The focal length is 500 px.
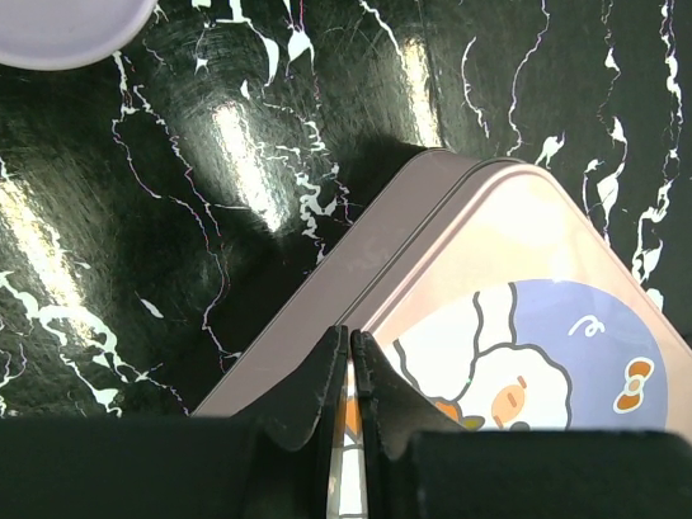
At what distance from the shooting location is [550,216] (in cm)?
16.2

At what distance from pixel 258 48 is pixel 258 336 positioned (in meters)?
0.107

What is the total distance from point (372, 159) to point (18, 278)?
0.432 feet

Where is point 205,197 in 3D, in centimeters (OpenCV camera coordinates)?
(-5.0, -2.2, 17.8)

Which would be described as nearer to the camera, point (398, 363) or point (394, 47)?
point (398, 363)

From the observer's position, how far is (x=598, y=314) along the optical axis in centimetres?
17.9

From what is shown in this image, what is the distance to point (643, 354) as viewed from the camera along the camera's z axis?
0.190 metres

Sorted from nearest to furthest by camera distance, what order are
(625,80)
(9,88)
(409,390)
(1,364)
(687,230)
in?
(409,390) → (9,88) → (1,364) → (625,80) → (687,230)

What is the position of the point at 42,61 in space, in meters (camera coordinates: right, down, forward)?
(-0.083, -0.054, 0.137)

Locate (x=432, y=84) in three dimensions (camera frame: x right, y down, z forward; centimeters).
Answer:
(3.4, -6.9, 19.6)

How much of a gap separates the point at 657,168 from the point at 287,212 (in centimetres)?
20.0

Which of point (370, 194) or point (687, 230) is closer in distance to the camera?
point (370, 194)

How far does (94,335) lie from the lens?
7.06 inches

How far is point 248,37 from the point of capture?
0.167 meters

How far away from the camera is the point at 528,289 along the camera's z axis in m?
0.166

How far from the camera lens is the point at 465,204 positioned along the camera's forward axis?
0.498ft

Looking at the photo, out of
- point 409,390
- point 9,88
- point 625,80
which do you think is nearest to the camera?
point 409,390

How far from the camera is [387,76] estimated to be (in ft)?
0.620

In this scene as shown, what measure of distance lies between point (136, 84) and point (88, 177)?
0.034 metres

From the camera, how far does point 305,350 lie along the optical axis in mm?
122

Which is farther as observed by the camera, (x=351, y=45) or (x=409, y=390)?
(x=351, y=45)

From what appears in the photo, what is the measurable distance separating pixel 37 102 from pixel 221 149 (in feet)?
0.183

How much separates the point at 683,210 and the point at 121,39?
11.42 inches
